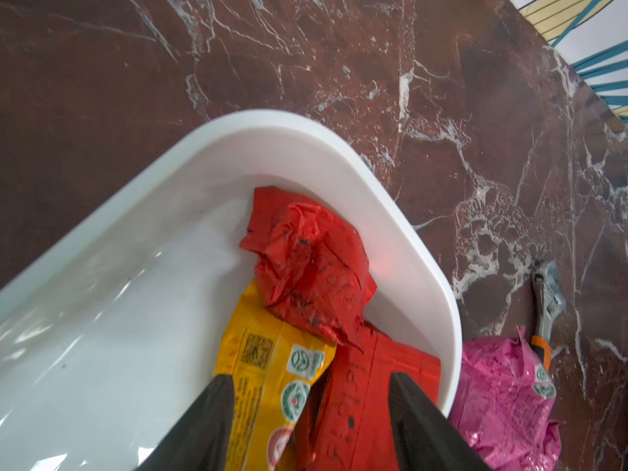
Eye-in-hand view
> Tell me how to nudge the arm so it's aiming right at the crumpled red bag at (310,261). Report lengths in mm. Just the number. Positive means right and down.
[0, -14]
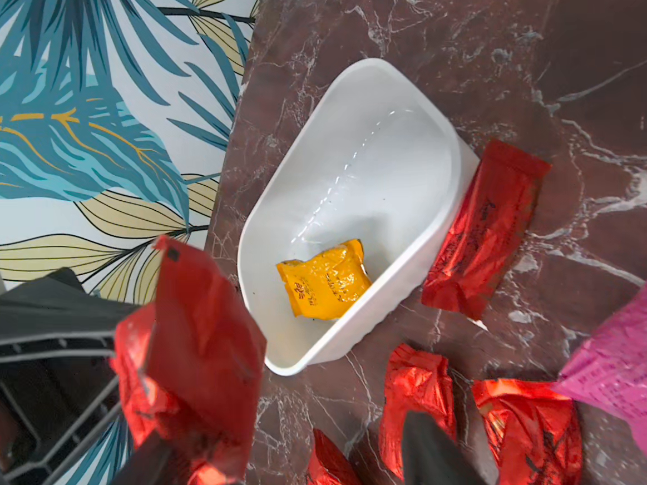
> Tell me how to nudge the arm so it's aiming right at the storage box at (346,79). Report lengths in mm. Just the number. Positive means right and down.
[43, -43]
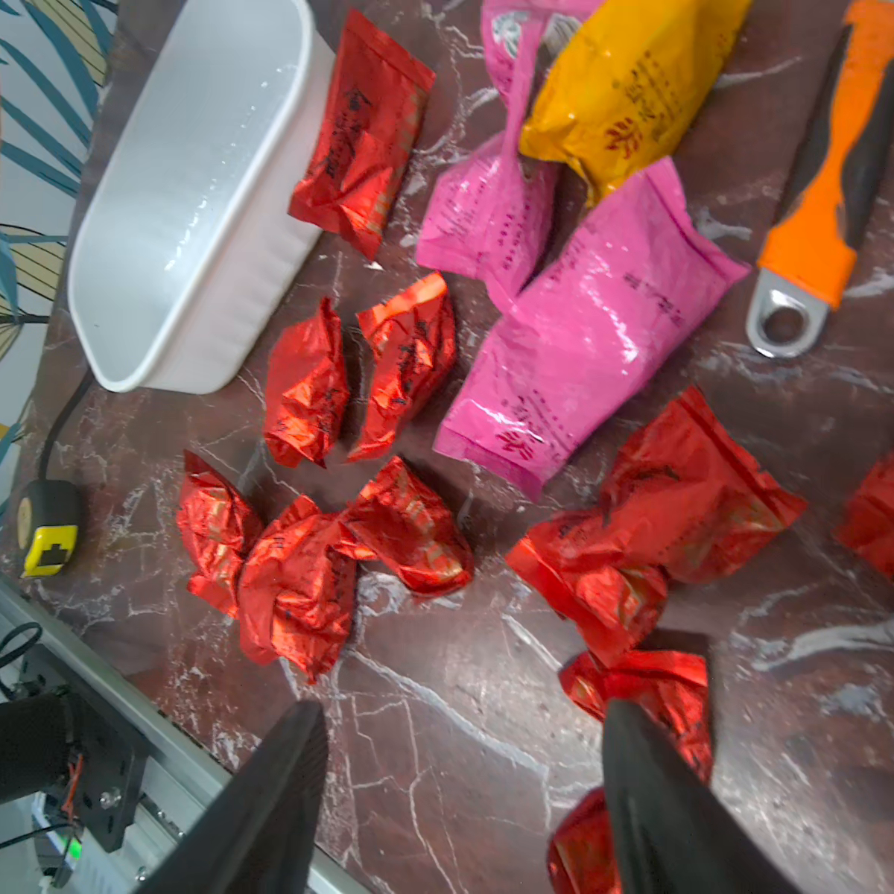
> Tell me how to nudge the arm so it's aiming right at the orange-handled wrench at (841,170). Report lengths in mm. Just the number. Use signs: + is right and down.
[128, -88]
